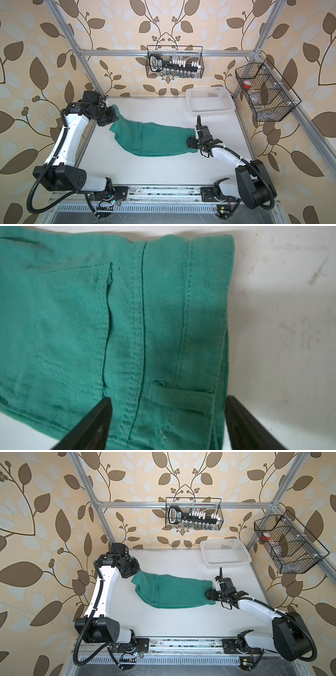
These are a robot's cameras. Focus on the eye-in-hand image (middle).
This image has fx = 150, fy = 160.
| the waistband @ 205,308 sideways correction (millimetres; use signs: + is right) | 33 |
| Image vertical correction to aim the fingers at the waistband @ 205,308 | up |
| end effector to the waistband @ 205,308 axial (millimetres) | 48 |
